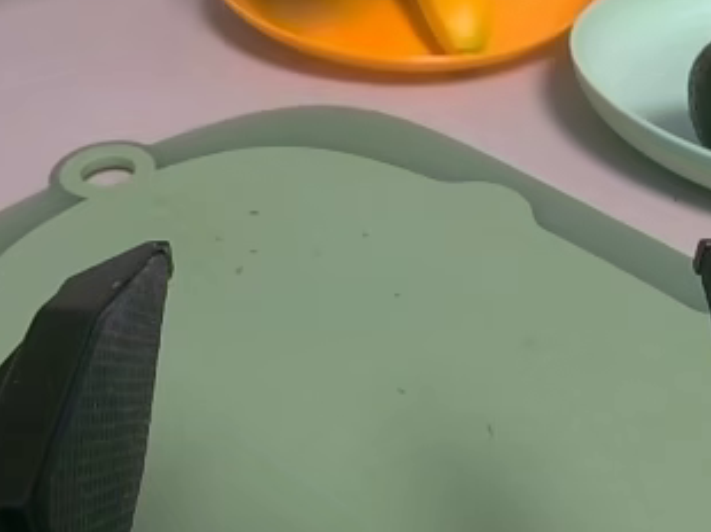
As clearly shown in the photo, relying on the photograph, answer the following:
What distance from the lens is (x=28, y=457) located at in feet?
0.27

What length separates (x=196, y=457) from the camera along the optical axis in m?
0.22

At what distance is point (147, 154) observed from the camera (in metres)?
0.33

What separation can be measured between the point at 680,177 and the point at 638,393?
11.1 centimetres

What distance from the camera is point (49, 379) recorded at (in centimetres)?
9.3

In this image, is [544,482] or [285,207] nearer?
[544,482]

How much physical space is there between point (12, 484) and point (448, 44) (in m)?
0.33

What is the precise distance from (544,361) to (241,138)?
15.0 centimetres

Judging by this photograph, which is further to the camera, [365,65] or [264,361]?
[365,65]

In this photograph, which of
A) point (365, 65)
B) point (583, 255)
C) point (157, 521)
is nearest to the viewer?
point (157, 521)

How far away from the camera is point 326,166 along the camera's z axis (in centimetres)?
32.0

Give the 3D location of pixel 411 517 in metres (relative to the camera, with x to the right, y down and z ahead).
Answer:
(0.013, 0.057, 0.208)

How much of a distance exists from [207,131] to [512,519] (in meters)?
0.20

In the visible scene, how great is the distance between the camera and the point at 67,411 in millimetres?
89

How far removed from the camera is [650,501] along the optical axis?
21.1 cm

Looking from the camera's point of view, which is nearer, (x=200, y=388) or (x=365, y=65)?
(x=200, y=388)

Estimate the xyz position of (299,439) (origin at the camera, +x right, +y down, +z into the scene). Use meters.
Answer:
(-0.014, 0.042, 0.225)

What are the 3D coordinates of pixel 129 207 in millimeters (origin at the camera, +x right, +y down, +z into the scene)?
(-75, -20, 299)

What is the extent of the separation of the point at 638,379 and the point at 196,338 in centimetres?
12.1

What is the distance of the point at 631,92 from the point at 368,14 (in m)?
0.13

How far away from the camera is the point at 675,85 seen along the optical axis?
0.36 m

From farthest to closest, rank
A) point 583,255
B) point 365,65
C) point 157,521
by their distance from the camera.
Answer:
point 365,65, point 583,255, point 157,521

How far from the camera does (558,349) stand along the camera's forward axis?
0.821 ft
